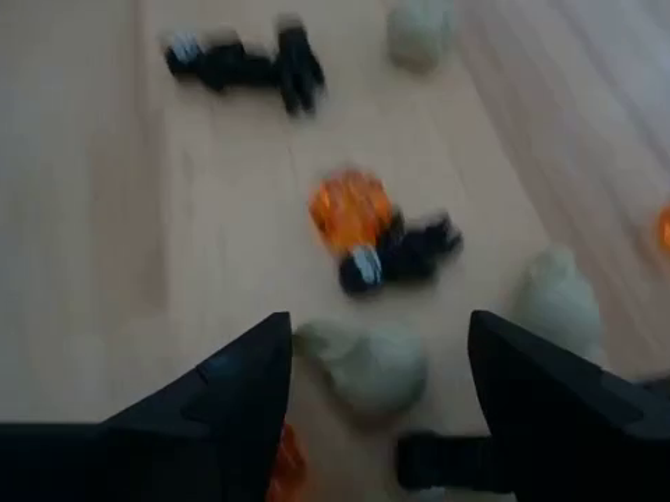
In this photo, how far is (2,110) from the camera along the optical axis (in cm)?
15.0

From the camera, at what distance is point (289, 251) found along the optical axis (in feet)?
0.424

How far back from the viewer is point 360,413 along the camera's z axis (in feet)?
0.357

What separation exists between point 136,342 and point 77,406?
1.9 cm

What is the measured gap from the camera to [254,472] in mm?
77

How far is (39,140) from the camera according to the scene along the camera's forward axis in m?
0.145

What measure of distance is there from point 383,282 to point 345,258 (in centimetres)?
1.2

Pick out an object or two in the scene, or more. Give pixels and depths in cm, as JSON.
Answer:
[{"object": "pale skull-like trinket", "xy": [366, 366], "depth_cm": 10.1}]

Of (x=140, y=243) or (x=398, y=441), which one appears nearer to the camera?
(x=398, y=441)

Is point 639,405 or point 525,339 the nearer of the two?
point 639,405

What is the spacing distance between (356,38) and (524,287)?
11.2 cm

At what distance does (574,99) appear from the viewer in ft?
0.524

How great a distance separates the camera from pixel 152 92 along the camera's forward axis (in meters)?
0.156

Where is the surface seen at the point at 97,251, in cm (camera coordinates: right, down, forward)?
(-6.7, 0.0, 12.8)

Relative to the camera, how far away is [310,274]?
0.414 feet

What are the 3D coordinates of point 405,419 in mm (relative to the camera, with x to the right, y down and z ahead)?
(17, 41, 109)

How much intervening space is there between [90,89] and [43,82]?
1.7 cm

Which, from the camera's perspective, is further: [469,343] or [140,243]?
[140,243]
